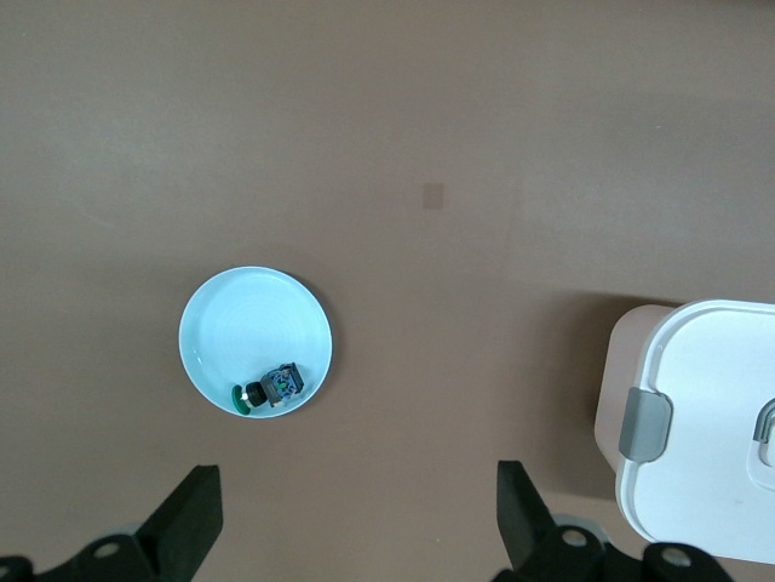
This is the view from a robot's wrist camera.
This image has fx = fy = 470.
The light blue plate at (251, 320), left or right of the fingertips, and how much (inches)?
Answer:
Probably 6.3 inches to the left.
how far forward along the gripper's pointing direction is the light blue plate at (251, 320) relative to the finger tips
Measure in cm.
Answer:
Around 40.8 centimetres forward.
